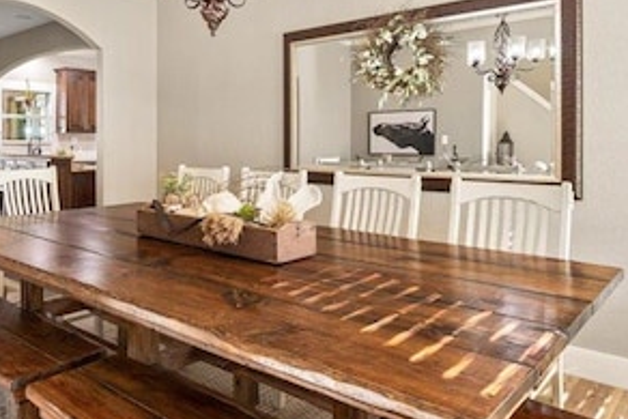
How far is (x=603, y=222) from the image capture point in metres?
3.19

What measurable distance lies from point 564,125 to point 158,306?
258cm

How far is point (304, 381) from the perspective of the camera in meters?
1.14

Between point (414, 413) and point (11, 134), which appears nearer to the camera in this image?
point (414, 413)

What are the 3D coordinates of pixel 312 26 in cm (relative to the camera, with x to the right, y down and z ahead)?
(-4, -133, 396)

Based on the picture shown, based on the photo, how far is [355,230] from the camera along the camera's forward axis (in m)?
2.73

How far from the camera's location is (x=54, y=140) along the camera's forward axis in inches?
322

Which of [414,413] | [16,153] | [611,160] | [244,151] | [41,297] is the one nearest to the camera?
[414,413]

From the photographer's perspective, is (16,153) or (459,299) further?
(16,153)

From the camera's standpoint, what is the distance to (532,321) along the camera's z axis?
1.48 metres

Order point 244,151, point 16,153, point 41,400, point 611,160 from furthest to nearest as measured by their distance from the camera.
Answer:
point 16,153, point 244,151, point 611,160, point 41,400

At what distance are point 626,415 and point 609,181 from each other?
1.09 meters

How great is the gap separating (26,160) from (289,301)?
5.90 metres

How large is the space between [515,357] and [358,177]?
176 centimetres

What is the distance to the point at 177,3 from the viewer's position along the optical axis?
4.70 m

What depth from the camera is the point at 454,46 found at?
11.4 feet

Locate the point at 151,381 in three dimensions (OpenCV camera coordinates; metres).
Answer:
(-0.52, 0.53, 1.72)

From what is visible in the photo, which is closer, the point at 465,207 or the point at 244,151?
the point at 465,207

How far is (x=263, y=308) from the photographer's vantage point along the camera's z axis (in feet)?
4.73

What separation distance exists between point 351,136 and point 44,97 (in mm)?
6261

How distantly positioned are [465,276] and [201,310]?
2.93 feet

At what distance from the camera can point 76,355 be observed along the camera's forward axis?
195 cm

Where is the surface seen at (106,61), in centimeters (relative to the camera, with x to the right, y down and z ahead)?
(-183, -130, 449)
